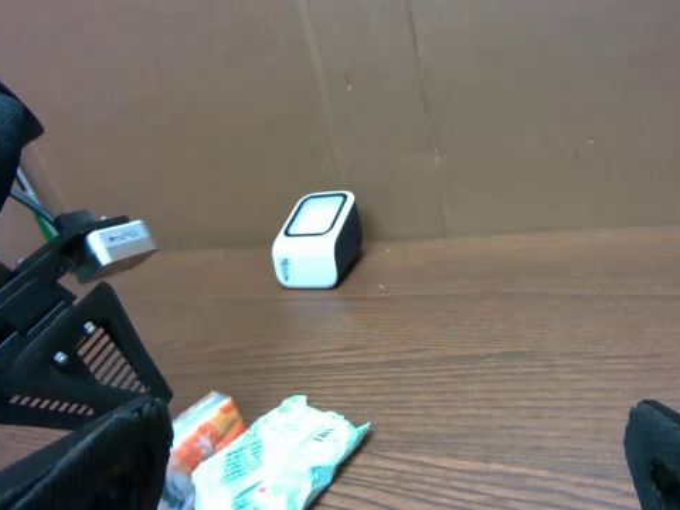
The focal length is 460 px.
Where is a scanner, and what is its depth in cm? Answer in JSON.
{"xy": [316, 240], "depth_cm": 56.8}
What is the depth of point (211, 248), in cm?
82.2
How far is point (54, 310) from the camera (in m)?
0.242
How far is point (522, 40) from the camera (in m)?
0.530
